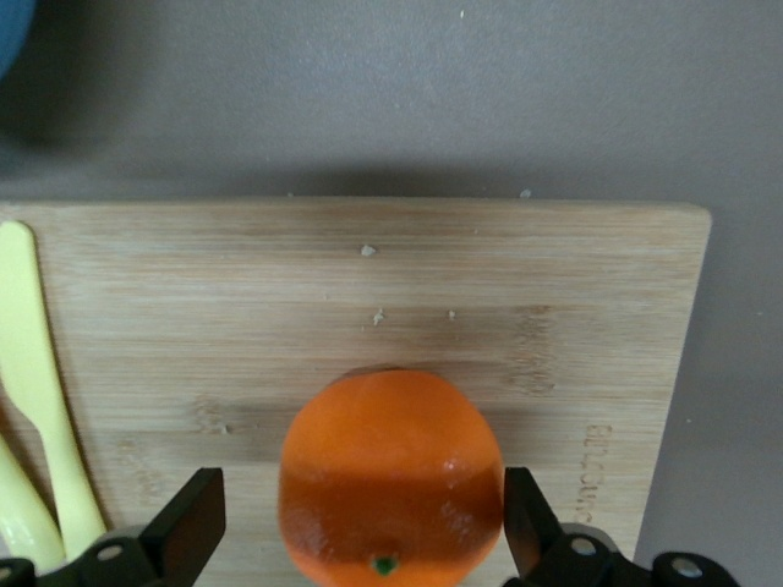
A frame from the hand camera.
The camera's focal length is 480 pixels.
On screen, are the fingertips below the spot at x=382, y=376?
yes

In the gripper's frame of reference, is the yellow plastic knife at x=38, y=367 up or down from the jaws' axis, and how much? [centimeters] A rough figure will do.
up by 4

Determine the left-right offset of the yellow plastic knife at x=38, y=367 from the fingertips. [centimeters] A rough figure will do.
left by 12

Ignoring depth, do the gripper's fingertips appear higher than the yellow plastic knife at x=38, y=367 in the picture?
no

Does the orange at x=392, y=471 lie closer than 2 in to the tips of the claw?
yes

